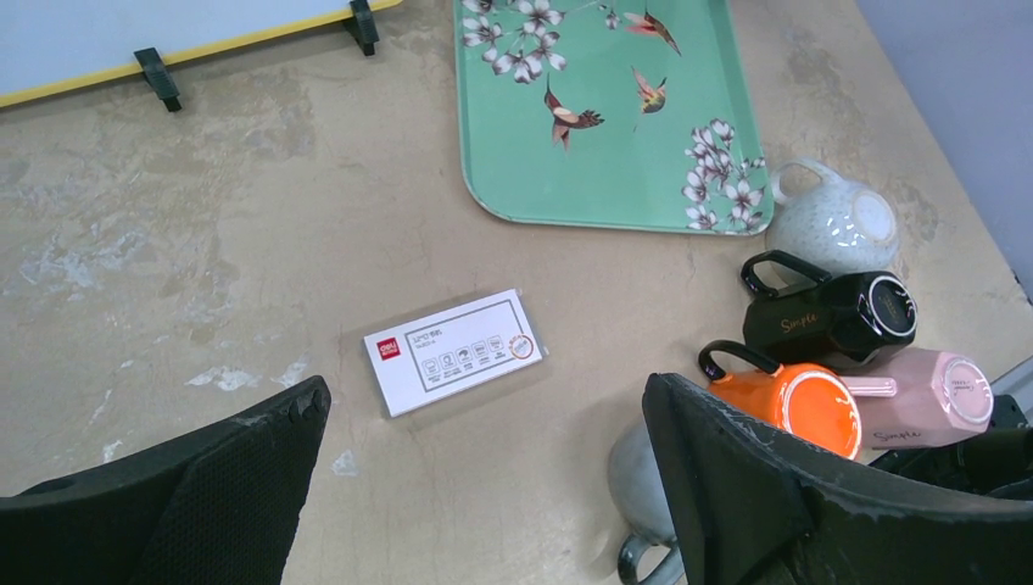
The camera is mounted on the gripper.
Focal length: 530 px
[INFO] the white box at x=439, y=354 observed depth (inches): 13.7
[INFO] the orange mug at x=798, y=396 observed depth (inches): 14.5
[INFO] the green flowered tray at x=608, y=128 observed depth (inches): 19.1
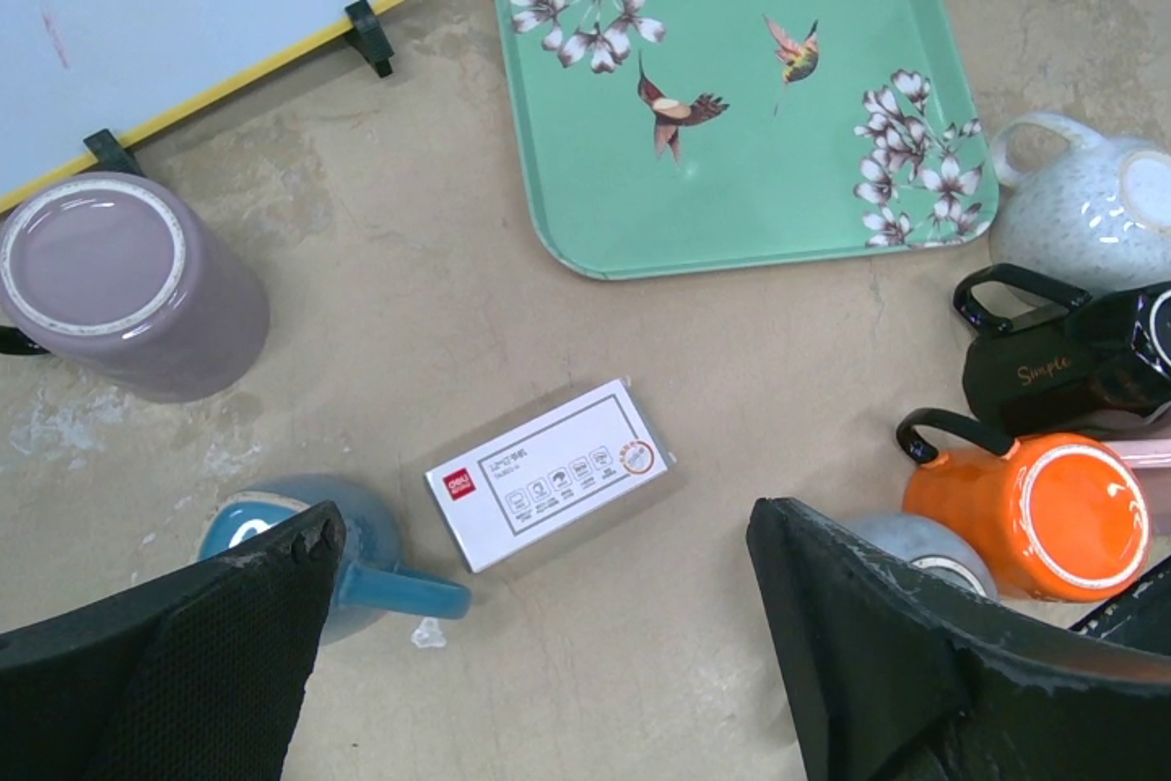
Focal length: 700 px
[INFO] the purple mug at x=119, y=285 observed depth (inches): 11.3
[INFO] the white box at x=584, y=454 observed depth (inches): 14.0
[INFO] the green flowered tray at x=747, y=134 observed depth (inches): 17.6
